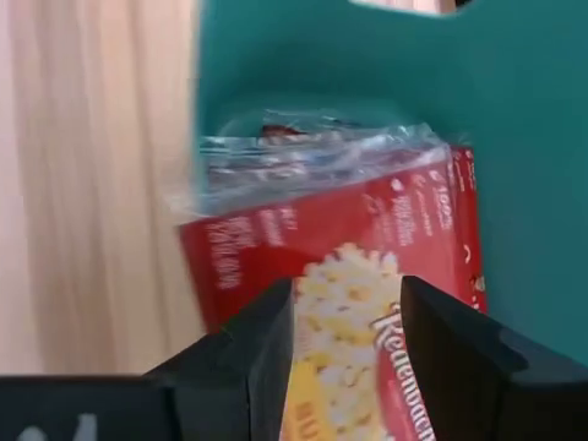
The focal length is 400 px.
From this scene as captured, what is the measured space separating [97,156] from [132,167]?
0.016 metres

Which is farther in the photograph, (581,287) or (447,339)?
(581,287)

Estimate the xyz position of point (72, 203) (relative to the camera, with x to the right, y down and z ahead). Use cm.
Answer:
(-9.8, -0.7, 18.2)

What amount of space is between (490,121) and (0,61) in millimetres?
236

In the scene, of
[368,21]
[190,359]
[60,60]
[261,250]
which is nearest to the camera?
[190,359]

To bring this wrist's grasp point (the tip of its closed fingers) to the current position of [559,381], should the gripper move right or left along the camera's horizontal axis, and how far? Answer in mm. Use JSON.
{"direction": "right", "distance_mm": 20}

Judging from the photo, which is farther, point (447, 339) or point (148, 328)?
point (148, 328)

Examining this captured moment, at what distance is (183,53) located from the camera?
0.680 feet

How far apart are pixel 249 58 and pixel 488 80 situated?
0.398ft

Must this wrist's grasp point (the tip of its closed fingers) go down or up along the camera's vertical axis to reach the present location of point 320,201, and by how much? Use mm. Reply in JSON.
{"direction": "up", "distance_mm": 26}

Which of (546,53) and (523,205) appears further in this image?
(523,205)

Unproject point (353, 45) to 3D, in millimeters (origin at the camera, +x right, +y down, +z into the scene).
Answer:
(27, -79, 178)

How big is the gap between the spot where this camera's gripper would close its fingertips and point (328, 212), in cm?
4.6

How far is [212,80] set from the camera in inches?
6.45

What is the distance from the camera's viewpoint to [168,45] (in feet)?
0.671

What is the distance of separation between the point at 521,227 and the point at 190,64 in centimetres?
19.4

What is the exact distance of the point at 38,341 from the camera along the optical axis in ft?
0.565

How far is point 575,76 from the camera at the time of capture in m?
0.171

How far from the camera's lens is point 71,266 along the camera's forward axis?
0.180 m

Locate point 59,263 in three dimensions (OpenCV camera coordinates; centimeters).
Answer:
(-10.2, 1.9, 17.8)

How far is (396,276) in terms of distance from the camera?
6.25 inches

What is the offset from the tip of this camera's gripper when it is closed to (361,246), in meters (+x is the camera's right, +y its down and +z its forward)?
(0.010, -0.009, 0.045)

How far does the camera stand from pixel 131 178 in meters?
0.192

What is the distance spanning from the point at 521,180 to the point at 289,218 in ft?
0.450

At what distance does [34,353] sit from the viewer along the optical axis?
17.1 cm

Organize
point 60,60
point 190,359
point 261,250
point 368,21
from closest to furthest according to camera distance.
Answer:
point 190,359 → point 261,250 → point 368,21 → point 60,60

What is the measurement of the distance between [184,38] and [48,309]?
145 millimetres
